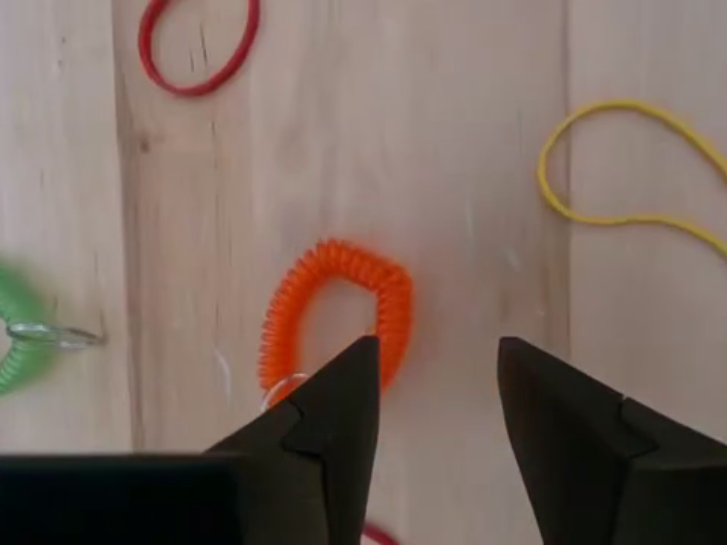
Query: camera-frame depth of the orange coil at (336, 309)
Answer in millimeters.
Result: approx. 144 millimeters
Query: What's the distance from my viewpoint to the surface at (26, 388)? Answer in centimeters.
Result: approx. 17.0 centimeters
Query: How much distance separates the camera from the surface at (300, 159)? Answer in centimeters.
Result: approx. 14.6 centimeters
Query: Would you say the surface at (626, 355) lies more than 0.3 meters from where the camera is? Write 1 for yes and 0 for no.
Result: 0
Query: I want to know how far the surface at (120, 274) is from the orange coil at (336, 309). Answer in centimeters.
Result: approx. 7.2 centimeters
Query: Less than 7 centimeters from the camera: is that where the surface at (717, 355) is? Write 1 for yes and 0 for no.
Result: 0
